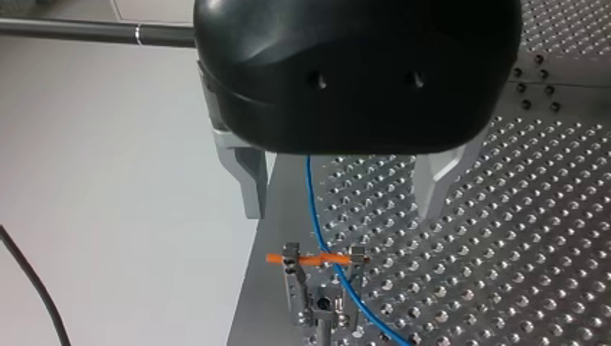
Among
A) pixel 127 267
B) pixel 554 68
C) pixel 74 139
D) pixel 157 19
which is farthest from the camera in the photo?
pixel 157 19

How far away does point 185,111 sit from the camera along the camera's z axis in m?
1.434

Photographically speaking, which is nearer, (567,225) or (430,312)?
(430,312)

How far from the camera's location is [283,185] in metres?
0.409

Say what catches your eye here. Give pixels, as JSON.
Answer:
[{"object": "cable", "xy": [314, 216]}]

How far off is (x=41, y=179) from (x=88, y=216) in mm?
239

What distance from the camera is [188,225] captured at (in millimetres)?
1128

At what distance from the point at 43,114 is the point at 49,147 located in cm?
18.5

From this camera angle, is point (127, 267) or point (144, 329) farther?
point (127, 267)

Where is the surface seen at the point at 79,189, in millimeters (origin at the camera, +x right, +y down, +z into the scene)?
(-670, 8, 1279)

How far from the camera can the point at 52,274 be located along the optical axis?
1099 millimetres

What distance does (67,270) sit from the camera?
1.105 meters

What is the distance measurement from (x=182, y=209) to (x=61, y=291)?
13.46 inches

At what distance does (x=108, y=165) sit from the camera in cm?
133.9

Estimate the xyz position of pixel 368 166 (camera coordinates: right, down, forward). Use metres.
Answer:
(0.056, -0.020, 0.422)

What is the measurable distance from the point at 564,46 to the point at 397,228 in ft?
1.198

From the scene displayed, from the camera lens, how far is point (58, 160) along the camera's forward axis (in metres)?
1.360

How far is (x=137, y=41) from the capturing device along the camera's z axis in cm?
64.6
